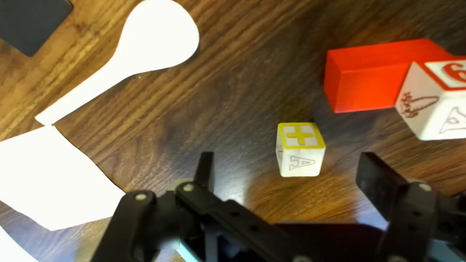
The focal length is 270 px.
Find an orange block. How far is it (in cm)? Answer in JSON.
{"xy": [366, 69], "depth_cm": 14.3}
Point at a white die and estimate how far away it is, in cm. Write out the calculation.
Location: (300, 150)
Edges: (300, 122), (300, 176)
Size in pixels = 176 - 122 = 54 px
Physical size ≈ 4.0 cm
Distance from the camera = focal length * physical size / size in pixels = 270 * 4.0 / 54 = 20.0 cm
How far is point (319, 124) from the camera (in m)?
0.205
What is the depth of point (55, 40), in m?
0.160
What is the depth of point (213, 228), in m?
0.092
